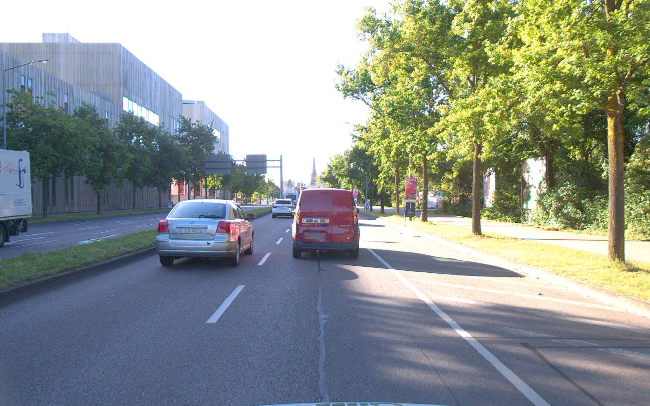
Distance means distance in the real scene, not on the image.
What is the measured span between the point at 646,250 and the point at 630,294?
7.18m

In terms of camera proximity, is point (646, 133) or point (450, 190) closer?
point (646, 133)

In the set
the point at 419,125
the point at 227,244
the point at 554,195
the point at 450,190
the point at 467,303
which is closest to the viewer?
the point at 467,303

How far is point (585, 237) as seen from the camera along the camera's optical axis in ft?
63.6

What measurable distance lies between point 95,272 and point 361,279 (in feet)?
16.9

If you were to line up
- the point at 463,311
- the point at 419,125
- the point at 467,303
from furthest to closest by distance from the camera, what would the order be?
the point at 419,125 → the point at 467,303 → the point at 463,311

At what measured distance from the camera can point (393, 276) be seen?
11.1 m

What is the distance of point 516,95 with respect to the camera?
13286 mm

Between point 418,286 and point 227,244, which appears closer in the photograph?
point 418,286

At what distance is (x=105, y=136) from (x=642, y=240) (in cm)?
4384

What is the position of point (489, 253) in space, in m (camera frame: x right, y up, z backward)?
(4.39, -1.43, -15.11)

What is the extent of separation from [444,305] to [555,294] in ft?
7.92

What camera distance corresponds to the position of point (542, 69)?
480 inches

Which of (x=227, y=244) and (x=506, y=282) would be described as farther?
(x=227, y=244)

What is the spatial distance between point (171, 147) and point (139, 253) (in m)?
58.0

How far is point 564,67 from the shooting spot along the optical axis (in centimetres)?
1327

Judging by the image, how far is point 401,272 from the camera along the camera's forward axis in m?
11.7

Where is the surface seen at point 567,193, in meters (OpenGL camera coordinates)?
(10.43, 0.25, -24.08)

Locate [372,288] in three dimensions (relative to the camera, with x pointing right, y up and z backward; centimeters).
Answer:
(74, -147, -951)

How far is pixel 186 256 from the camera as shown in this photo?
10856 mm

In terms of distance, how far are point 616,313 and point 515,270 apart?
463cm

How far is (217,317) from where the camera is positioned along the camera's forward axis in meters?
7.03

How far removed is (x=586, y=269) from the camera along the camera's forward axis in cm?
1106
